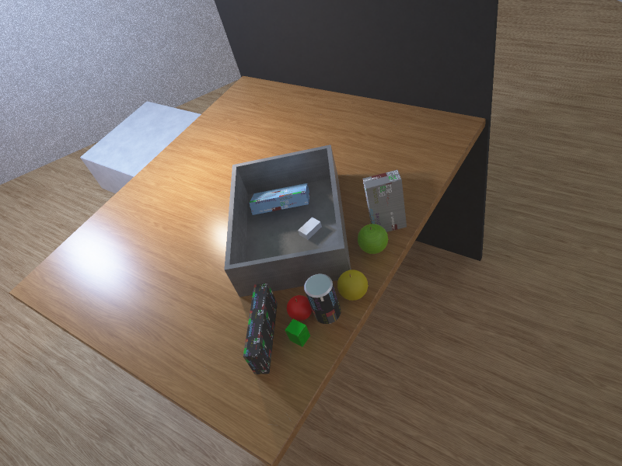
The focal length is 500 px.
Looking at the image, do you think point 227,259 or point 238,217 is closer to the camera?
point 227,259

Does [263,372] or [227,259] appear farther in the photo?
[227,259]

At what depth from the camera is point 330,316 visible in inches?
46.57

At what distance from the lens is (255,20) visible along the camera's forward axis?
181.9 cm

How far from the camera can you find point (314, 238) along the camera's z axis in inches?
54.98

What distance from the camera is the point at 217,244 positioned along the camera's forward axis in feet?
4.812

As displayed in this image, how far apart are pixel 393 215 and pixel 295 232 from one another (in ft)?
0.939

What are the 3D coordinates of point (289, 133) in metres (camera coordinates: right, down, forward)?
(-0.074, -0.348, 1.751)

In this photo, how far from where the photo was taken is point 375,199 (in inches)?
49.79

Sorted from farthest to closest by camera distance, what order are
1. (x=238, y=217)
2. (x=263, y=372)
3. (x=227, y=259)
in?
1. (x=238, y=217)
2. (x=227, y=259)
3. (x=263, y=372)

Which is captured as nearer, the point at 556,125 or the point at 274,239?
the point at 274,239

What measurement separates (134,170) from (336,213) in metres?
1.706

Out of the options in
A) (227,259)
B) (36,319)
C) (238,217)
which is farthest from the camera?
(36,319)

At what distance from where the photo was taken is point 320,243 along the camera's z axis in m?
1.380

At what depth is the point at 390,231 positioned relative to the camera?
1359 mm

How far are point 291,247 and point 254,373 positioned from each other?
1.236 feet

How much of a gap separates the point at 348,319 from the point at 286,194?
0.425 metres

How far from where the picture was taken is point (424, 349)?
1.903m

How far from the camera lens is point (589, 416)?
1.628 meters

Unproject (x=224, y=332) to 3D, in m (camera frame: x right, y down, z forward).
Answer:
(-0.217, 0.248, 1.258)

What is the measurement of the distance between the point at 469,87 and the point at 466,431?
1.117 m

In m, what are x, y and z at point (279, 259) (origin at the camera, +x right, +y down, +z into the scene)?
(-0.076, 0.065, 1.217)

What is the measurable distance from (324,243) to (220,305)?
1.063 feet
